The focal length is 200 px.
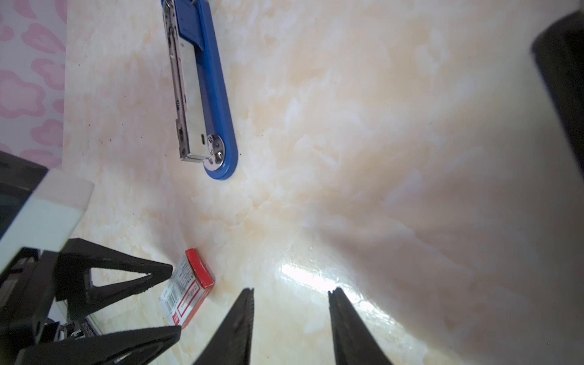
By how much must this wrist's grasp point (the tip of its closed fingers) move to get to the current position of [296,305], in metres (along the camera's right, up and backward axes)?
(0.005, -0.027, -0.045)

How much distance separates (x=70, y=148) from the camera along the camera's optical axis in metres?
0.413

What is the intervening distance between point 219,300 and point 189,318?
1.75 inches

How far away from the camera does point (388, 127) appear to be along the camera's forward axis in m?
0.108

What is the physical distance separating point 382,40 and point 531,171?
87mm

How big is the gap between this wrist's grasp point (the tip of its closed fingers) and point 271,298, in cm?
6.4

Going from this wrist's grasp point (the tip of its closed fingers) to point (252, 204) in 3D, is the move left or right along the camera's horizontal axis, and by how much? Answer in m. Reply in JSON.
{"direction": "left", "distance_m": 0.028}

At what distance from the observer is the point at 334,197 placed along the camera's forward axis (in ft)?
0.409

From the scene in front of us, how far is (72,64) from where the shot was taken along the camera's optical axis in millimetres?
405

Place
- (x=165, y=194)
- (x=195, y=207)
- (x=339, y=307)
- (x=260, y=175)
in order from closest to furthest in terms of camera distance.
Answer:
(x=339, y=307) < (x=260, y=175) < (x=195, y=207) < (x=165, y=194)

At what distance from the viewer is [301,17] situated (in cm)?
13.6

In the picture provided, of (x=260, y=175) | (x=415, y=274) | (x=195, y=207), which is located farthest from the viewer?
(x=195, y=207)

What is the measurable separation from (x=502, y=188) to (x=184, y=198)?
0.231 meters

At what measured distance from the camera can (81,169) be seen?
1.241 feet

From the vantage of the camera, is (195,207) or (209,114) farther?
(195,207)

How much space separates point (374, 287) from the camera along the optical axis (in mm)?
113

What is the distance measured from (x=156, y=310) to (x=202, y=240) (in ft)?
0.398

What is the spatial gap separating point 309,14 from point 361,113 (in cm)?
7.3

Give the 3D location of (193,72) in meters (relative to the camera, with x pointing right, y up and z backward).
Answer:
(-0.079, 0.084, -0.167)

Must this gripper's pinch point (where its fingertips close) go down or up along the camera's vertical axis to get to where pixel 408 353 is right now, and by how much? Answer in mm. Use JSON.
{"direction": "down", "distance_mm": 31}

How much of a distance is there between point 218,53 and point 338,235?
175 mm

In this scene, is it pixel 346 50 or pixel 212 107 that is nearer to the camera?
pixel 346 50

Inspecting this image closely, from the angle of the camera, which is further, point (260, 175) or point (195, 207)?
point (195, 207)

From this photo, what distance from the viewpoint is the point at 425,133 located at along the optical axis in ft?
0.328

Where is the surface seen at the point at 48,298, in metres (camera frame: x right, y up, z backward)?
(-0.155, -0.069, -0.131)

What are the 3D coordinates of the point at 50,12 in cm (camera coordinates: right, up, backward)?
(-54.2, 36.2, -46.4)

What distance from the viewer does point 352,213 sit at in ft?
0.390
